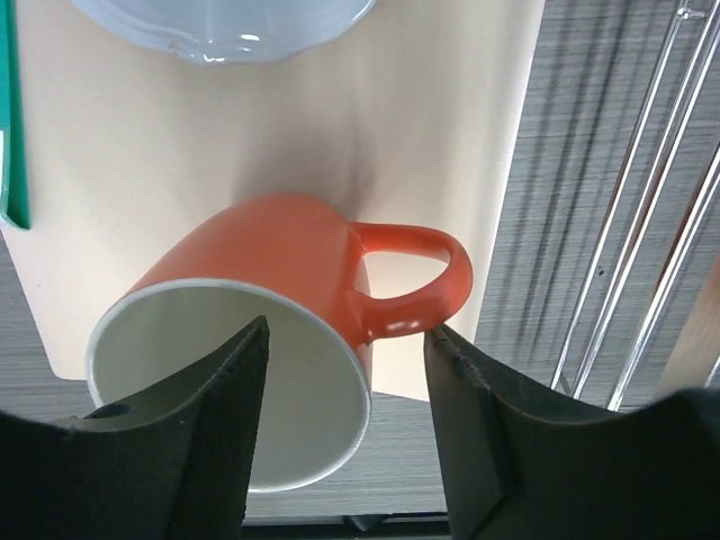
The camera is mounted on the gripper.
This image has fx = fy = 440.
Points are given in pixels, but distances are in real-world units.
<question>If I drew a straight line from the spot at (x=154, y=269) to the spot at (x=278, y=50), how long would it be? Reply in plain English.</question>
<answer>The distance of the spot at (x=154, y=269) from the spot at (x=278, y=50) is about 8.8 cm.</answer>
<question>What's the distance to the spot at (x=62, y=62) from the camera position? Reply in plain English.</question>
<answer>The z-distance from the camera to the spot at (x=62, y=62) is 17.1 cm.</answer>
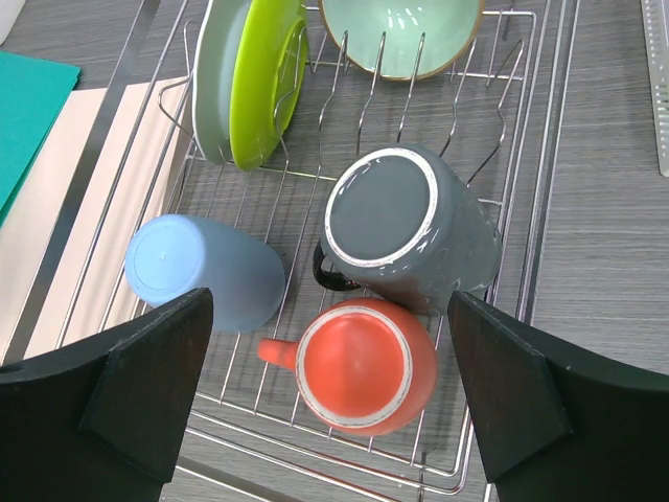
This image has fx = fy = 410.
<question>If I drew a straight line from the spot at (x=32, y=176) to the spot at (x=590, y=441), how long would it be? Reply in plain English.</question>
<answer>The distance of the spot at (x=32, y=176) from the spot at (x=590, y=441) is about 53.7 cm.</answer>
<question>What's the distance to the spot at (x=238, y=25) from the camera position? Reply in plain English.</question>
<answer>The z-distance from the camera to the spot at (x=238, y=25) is 27.4 cm.</answer>
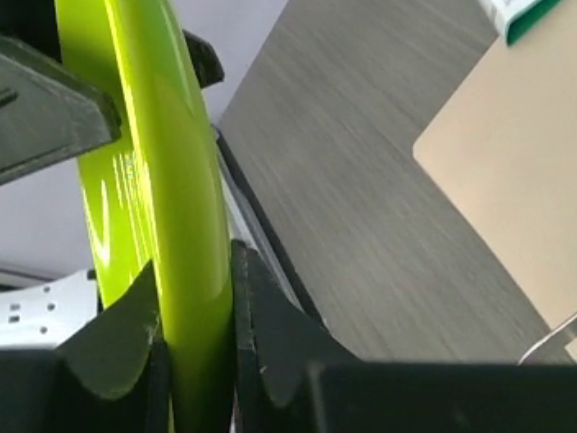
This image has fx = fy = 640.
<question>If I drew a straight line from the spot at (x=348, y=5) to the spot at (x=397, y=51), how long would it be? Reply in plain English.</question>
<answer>The distance of the spot at (x=348, y=5) from the spot at (x=397, y=51) is about 9.8 cm.</answer>
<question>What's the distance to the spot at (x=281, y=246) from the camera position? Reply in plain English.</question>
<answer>The z-distance from the camera to the spot at (x=281, y=246) is 57.6 cm.</answer>
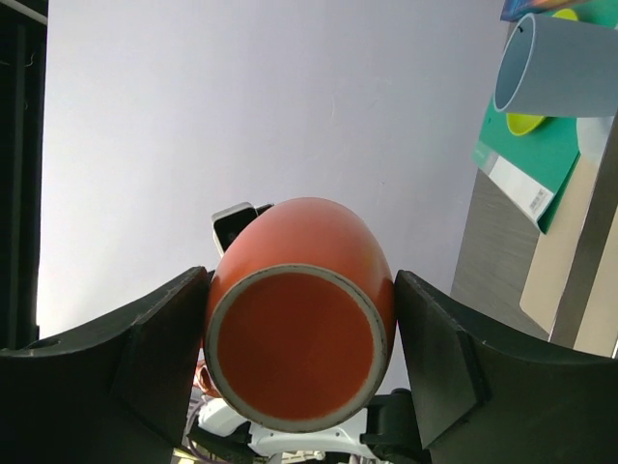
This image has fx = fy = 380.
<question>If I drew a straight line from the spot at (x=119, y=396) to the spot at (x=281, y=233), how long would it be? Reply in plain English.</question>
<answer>The distance of the spot at (x=119, y=396) from the spot at (x=281, y=233) is about 6.1 cm.</answer>
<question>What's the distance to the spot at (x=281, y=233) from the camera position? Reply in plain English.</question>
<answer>The z-distance from the camera to the spot at (x=281, y=233) is 11.8 cm.</answer>
